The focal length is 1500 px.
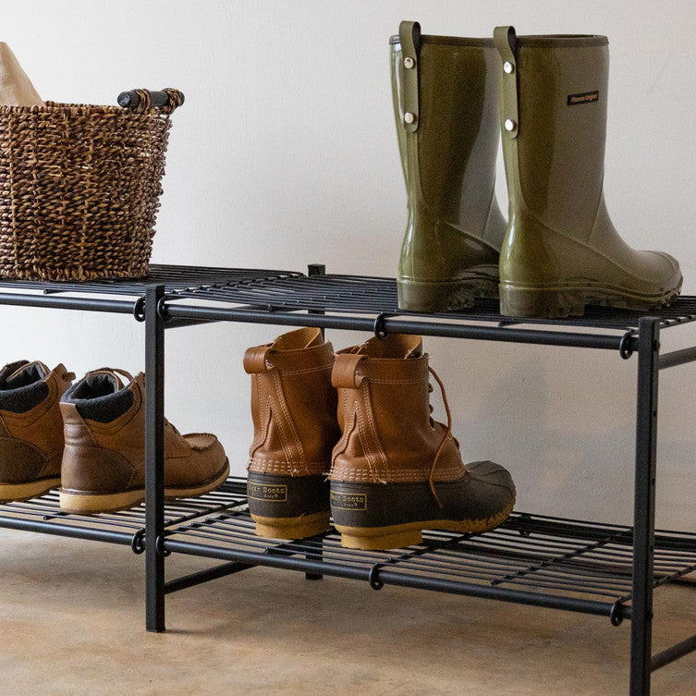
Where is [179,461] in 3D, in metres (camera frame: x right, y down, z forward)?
(-0.27, 0.19, 2.42)

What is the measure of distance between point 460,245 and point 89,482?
71 cm

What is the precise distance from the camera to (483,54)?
2.06 m

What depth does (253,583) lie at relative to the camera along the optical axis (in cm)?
257

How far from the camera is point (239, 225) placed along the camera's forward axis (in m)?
2.97

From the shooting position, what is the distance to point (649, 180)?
101 inches

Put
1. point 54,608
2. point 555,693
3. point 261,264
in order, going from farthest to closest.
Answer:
point 261,264 → point 54,608 → point 555,693

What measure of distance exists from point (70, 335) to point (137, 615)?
1.00 metres

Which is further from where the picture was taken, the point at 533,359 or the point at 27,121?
the point at 533,359

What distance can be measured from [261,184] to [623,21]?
772mm

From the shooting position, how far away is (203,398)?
3.05 metres

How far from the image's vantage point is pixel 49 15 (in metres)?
3.11

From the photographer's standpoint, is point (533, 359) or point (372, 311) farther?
point (533, 359)

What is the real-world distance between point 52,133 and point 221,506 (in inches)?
26.7

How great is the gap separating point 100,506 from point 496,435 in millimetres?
781

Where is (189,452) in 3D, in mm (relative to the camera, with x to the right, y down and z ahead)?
(-262, 172, 2451)

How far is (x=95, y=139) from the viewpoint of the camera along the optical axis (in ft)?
7.73

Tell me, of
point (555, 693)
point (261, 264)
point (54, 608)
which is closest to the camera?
point (555, 693)

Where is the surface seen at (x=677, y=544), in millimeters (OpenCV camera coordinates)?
(502, 301, 2317)

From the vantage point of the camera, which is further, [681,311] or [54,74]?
[54,74]

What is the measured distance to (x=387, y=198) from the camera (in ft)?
9.20

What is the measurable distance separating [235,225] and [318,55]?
1.25 ft

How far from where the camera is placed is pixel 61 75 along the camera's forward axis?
3110 millimetres
